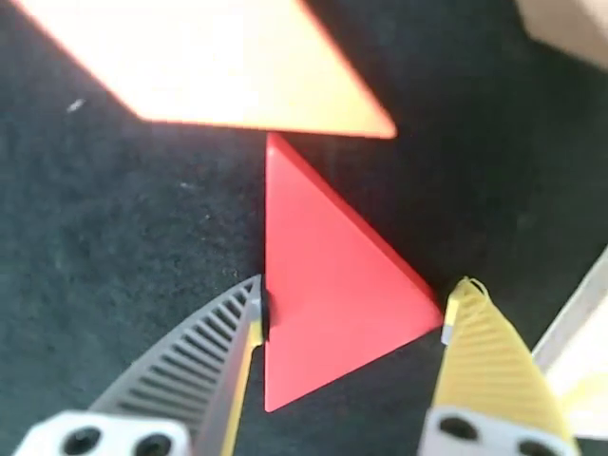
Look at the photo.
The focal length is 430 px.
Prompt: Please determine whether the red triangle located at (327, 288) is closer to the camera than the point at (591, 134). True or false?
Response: false

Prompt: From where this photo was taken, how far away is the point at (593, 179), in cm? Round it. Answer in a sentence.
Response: The estimated depth of the point at (593, 179) from the camera is 9 cm.

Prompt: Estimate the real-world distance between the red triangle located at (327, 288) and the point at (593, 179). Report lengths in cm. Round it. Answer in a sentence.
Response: The actual distance between the red triangle located at (327, 288) and the point at (593, 179) is close to 6 cm.

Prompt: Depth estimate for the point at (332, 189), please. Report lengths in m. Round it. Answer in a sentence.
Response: The point at (332, 189) has a depth from the camera of 0.09 m.

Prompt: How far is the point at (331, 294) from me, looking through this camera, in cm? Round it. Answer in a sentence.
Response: From the viewpoint of this photo, the point at (331, 294) is 11 cm away.

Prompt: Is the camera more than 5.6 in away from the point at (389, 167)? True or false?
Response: false

